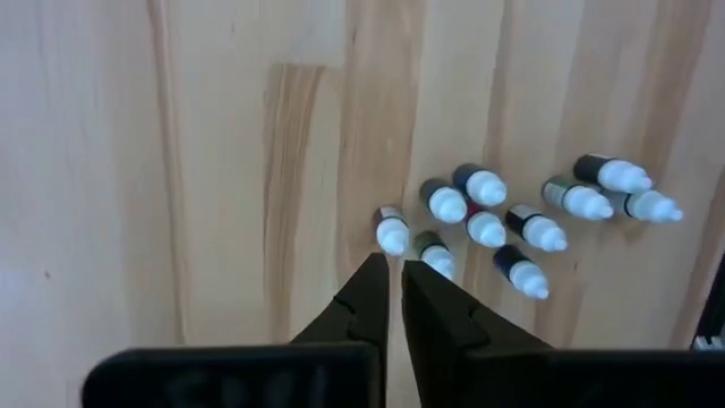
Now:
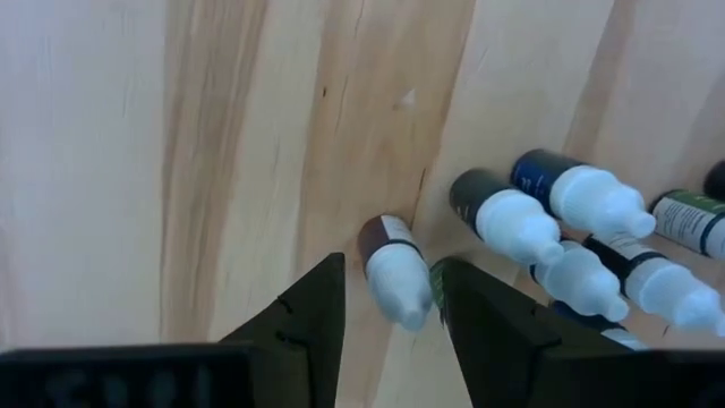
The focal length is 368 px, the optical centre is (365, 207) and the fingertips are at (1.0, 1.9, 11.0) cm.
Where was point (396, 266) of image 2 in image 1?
[390, 230]
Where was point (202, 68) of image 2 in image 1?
[281, 143]
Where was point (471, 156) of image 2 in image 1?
[428, 171]
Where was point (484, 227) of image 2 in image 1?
[433, 208]
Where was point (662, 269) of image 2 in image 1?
[536, 221]
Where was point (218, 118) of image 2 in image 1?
[290, 167]
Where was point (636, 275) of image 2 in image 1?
[525, 227]
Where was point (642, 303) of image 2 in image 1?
[530, 241]
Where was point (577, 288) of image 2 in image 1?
[483, 236]
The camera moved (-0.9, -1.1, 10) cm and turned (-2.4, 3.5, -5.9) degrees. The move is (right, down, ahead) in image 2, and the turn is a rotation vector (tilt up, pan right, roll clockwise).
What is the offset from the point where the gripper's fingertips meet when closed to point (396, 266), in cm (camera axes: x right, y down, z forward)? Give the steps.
Same point in image 1: (390, 230)
Lens distortion: small
Without the rotation = (390, 230) rotated by (2.4, -3.5, 5.9) degrees = (366, 216)
Parallax in y = 216 − 266 = -50 px
Pixels from centre = 216 − 207 = 9 px
Depth = (focal length × move down − pixels from centre × move ahead) / parallax = (368 × (-1.1) − 9 × 10) / (-50) = (-404.8 − 90) / (-50) = -494.8 / (-50) = 9.9 cm
Right of the camera = (x − centre x) × depth / focal length = (396 − 365) × 9.9 / 368 = 0.8 cm
Down from the camera = (y − centre y) × depth / focal length = (266 − 207) × 9.9 / 368 = 1.6 cm
From the fingertips = (right, down, depth) − fingertips = (0.8, 1.6, 9.9) − (1.0, 1.9, 11.0) = (-0.2, -0.3, -1.1) cm
Would closing now pinch that exact spot? yes
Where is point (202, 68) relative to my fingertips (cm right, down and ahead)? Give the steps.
Same point in image 1: (281, 143)
Lens distortion: small
Without the rotation = (281, 143) rotated by (2.4, -3.5, 5.9) degrees = (264, 116)
Parallax in x = 264 − 202 = 62 px
Pixels from centre = 264 − 365 = -101 px
Depth = (focal length × move right − pixels from centre × move ahead) / parallax = (368 × (-0.9) − (-101) × 10) / 62 = (-331.2 − (-1010)) / 62 = 678.8 / 62 = 10.9 cm
Right of the camera = (x − centre x) × depth / focal length = (202 − 365) × 10.9 / 368 = -4.8 cm
Down from the camera = (y − centre y) × depth / focal length = (68 − 207) × 10.9 / 368 = -4.1 cm
From the fingertips = (right, down, depth) − fingertips = (-4.8, -4.1, 10.9) − (1.0, 1.9, 11.0) = (-5.8, -6.0, -0.1) cm
Would closing now pinch that exact spot? no
